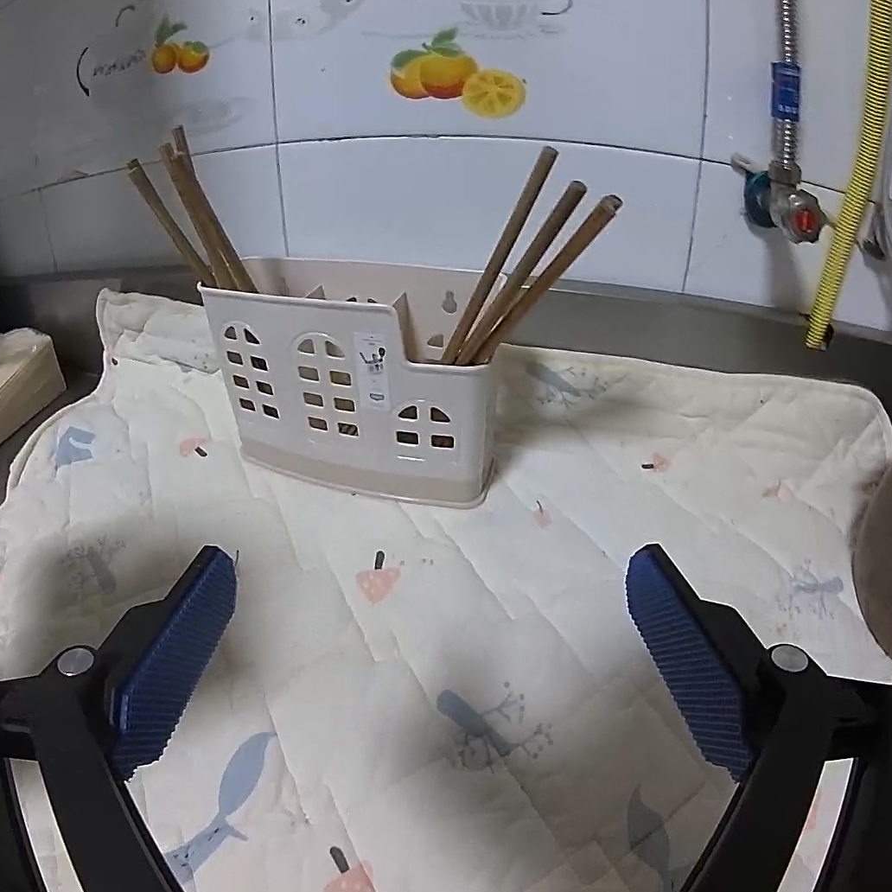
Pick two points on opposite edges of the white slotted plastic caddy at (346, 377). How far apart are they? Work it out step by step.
Physical size ≈ 15.5 cm
Opposite edges: (338, 487), (355, 262)
Apparent size = √((355 − 338)² + (487 − 262)²) = 226 px
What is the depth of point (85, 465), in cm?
37.9
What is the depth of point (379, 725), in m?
0.222
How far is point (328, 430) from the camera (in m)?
0.345
